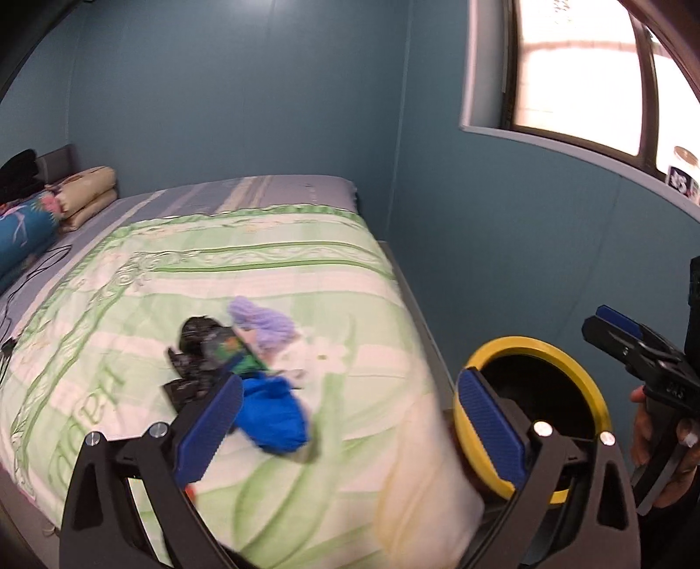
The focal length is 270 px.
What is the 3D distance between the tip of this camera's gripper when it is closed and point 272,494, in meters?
0.189

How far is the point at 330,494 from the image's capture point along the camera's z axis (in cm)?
21.0

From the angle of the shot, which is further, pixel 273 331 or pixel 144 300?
pixel 144 300

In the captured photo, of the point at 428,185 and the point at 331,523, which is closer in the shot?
the point at 331,523

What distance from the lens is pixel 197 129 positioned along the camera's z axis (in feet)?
4.219

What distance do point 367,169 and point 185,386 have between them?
1.675 meters

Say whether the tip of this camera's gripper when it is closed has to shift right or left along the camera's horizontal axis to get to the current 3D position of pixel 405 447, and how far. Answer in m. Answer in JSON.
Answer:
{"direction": "right", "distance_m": 0.061}

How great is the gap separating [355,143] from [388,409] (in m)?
1.633

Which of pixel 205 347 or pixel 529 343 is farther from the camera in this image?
pixel 529 343

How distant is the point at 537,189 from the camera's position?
0.488 metres

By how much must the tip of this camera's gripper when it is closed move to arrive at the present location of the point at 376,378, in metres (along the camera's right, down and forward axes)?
(0.033, 0.067, 0.198)

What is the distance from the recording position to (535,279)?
532 mm

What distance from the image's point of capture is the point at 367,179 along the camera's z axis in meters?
1.649

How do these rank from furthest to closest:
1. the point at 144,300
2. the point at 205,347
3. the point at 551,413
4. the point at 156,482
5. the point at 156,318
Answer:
1. the point at 144,300
2. the point at 156,318
3. the point at 551,413
4. the point at 205,347
5. the point at 156,482

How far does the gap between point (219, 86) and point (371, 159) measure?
1.129 meters

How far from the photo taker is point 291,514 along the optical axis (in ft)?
0.617

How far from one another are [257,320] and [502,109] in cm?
109.3

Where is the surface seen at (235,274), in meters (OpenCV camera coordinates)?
(-0.240, -0.049, 0.525)

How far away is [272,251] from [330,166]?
4.051 ft

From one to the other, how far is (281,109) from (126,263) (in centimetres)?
132.0

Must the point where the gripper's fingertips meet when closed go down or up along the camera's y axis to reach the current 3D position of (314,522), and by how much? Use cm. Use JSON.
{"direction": "down", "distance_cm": 17.6}

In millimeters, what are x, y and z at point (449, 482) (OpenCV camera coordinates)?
(109, 204, 231)

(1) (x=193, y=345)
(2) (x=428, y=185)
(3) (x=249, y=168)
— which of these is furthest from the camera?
(3) (x=249, y=168)

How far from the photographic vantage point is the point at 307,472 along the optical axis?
22.8 cm

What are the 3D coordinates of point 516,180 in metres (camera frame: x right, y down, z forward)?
(0.439, -0.309, 0.564)

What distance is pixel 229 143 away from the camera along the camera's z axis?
1392 mm

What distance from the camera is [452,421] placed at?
0.308m
